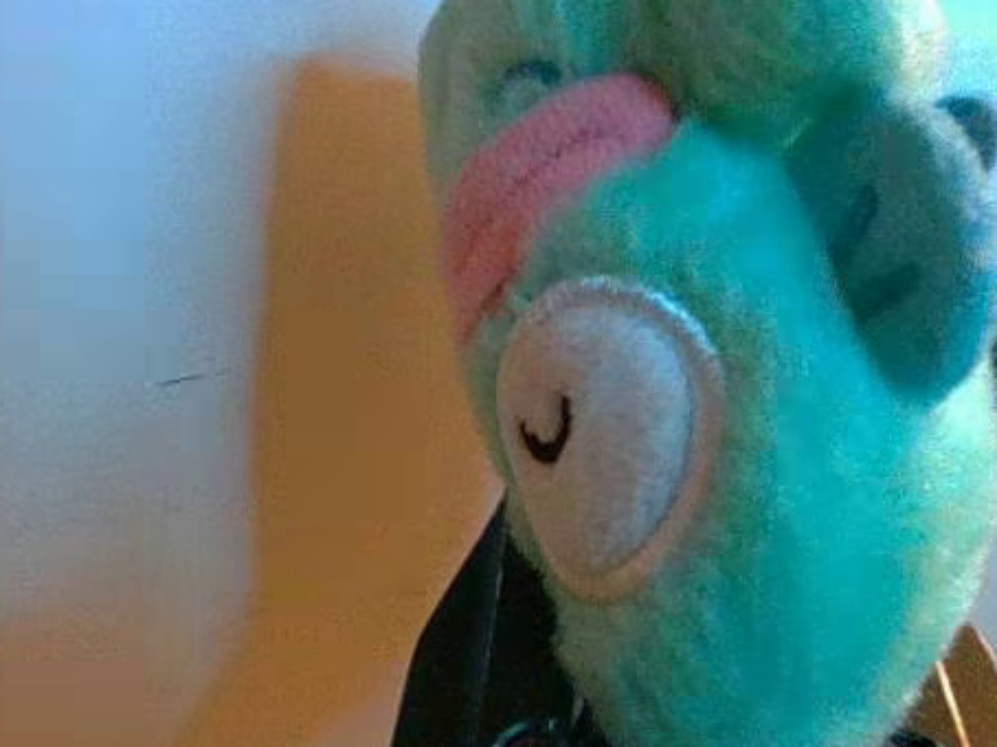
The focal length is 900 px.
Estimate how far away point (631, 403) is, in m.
0.06
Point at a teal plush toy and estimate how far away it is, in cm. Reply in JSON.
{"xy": [745, 431], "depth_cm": 5.7}
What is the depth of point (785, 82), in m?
0.06
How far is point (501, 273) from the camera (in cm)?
6.9
